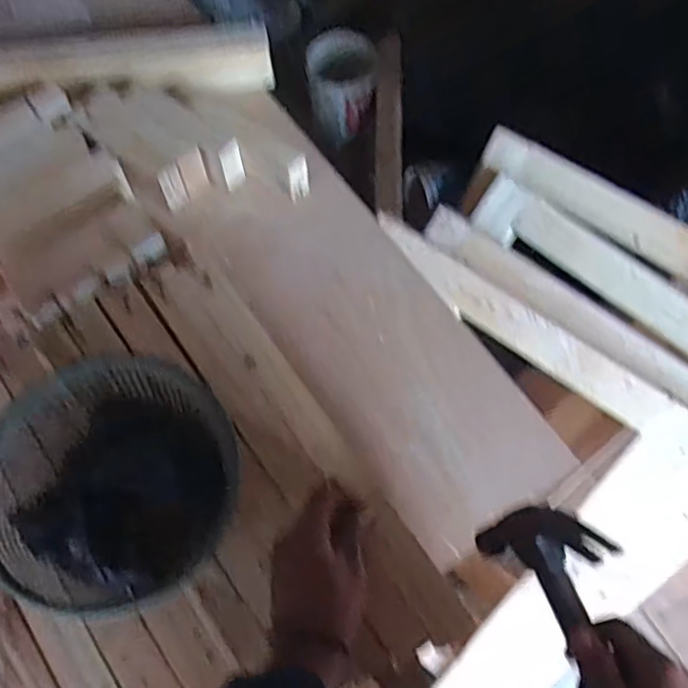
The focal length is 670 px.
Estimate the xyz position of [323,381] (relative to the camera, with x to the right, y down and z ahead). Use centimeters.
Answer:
(-2.1, 3.9, 68.2)

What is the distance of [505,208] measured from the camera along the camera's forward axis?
100.5 cm

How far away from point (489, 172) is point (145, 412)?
678mm

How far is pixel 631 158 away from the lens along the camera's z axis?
160.8cm

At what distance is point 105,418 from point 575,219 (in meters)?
0.72

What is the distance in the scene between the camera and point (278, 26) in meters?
1.92

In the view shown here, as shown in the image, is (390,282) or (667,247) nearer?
(390,282)

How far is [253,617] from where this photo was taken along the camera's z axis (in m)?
0.54

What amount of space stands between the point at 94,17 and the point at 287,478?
69.3 cm

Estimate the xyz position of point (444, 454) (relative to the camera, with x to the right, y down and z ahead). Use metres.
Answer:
(0.098, 0.107, 0.646)

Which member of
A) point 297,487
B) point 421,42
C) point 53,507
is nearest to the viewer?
point 53,507

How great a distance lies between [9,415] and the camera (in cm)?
60.3

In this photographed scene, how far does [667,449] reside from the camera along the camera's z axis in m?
0.88

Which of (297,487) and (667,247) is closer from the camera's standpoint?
(297,487)

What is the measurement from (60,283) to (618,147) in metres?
1.45

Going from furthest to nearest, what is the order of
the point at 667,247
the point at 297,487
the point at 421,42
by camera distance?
1. the point at 421,42
2. the point at 667,247
3. the point at 297,487

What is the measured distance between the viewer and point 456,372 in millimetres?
677

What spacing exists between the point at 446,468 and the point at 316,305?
0.22 metres

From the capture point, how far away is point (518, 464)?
2.094ft

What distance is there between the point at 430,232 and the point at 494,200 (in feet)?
0.35

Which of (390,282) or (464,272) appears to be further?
(464,272)

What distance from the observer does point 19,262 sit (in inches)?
25.67

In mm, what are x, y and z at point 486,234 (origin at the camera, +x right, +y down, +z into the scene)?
(214, -165, 1006)
